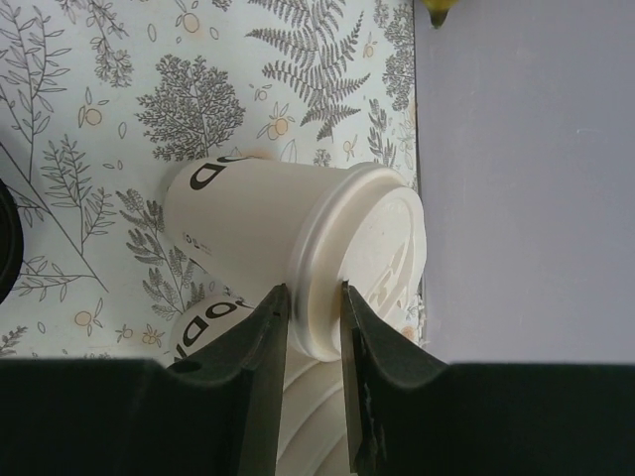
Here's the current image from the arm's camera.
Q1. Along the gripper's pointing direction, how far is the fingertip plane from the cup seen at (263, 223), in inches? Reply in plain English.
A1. Along the tool axis, the cup seen at (263, 223) sits beyond the tool tip by 1.0 inches.

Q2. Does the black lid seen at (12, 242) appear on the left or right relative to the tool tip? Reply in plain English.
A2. Relative to the end effector, the black lid seen at (12, 242) falls on the left.

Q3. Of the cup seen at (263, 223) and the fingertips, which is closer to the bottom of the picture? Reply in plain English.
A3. The fingertips are closer to the bottom edge than the cup seen at (263, 223).

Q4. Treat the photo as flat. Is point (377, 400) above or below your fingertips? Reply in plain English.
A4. In the photo, point (377, 400) is below the fingertips.

